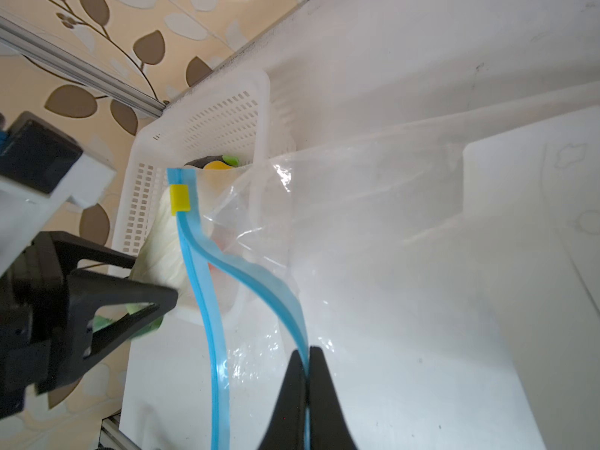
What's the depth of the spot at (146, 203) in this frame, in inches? I'd estimate 19.1 inches.
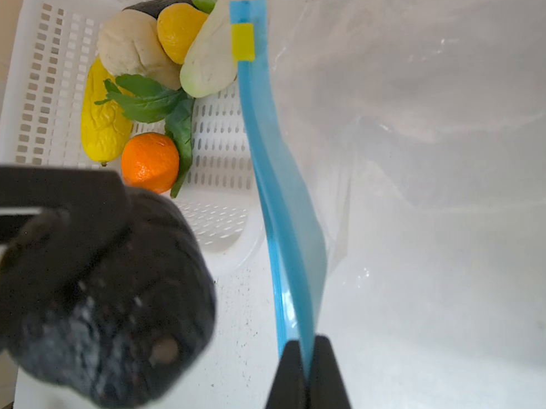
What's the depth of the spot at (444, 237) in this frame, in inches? I'd estimate 9.5 inches.
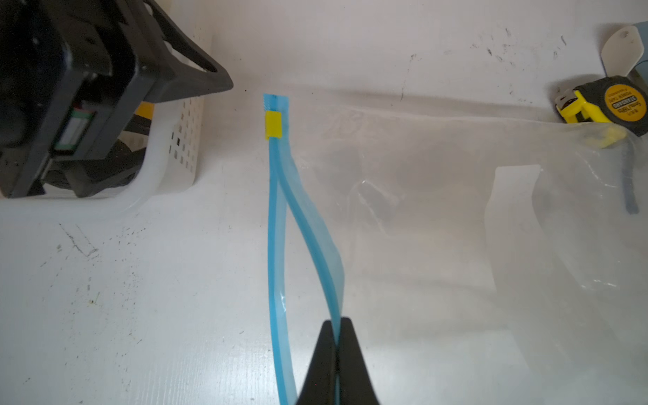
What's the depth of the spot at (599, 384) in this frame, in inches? I'd estimate 8.5 inches.
